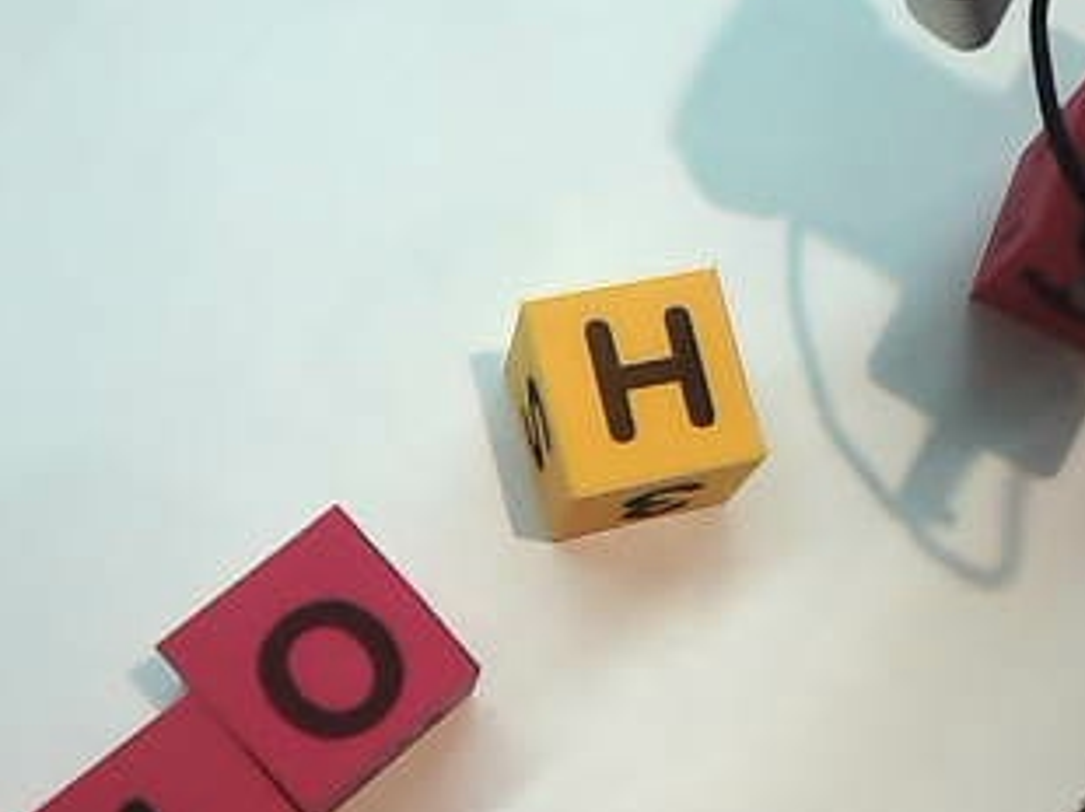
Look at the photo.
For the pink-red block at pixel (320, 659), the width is 5.0 cm.
